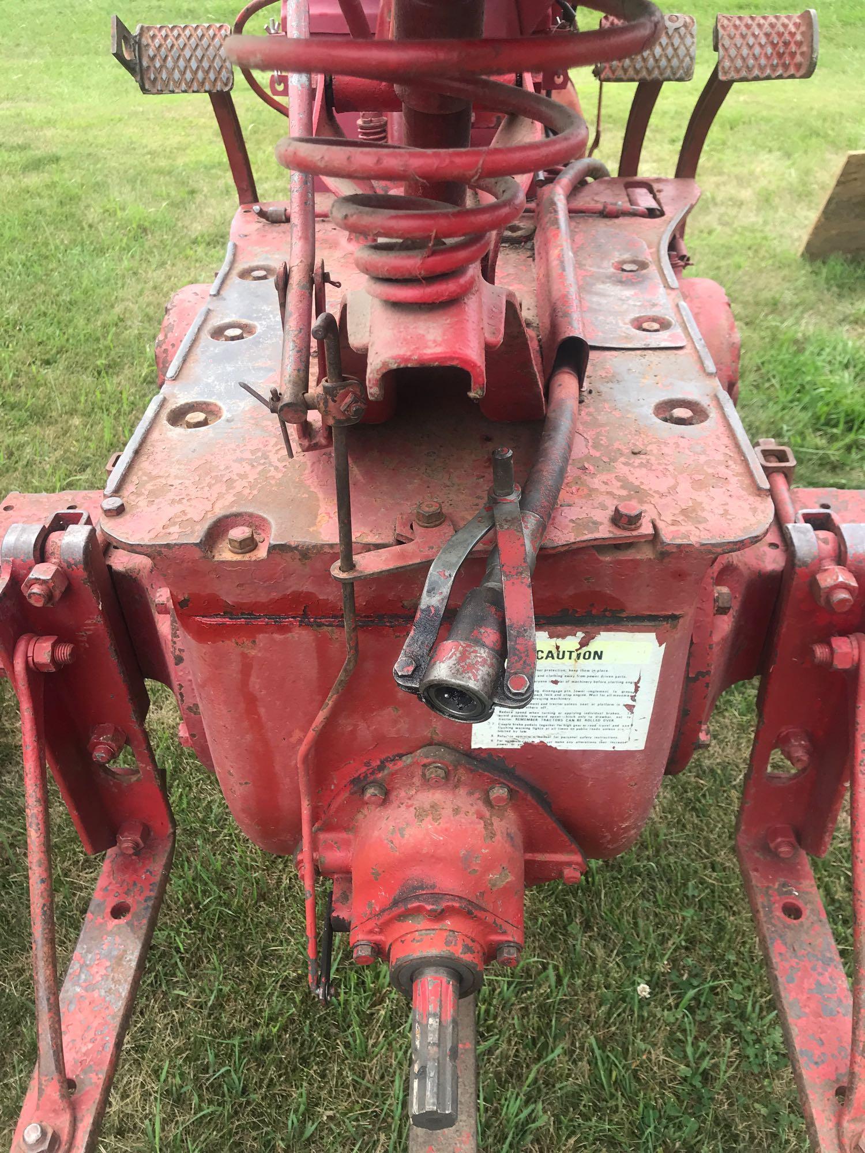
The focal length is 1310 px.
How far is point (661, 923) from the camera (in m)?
1.475
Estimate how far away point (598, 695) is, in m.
1.044
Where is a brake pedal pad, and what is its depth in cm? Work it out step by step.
Location: (173, 56)
Edge pixels: (111, 45), (232, 68)
Span in pixels = sqrt((232 - 111)**2 + (68 - 45)**2) = 123 px
Actual span ~ 13.5 cm
Depth = focal length * actual span / span in pixels = 1310 * 13.5 / 123 = 143.8 cm
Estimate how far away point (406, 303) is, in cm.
88.4
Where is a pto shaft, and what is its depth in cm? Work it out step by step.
Location: (433, 1048)
Edge pixels: (432, 1127), (435, 966)
Span in pixels = sqrt((435 - 432)**2 + (1127 - 966)**2) = 161 px
Actual span ~ 12.1 cm
Depth = focal length * actual span / span in pixels = 1310 * 12.1 / 161 = 98.5 cm
